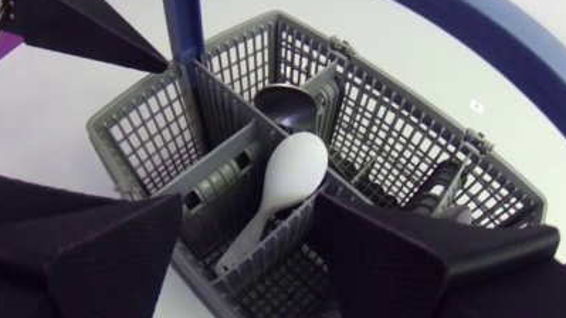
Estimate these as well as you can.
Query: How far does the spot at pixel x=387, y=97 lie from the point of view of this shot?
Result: approx. 0.184 metres
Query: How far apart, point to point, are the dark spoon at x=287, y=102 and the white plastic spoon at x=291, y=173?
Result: approx. 0.038 metres
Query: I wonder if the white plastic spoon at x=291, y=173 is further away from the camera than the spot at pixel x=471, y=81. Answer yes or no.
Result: no
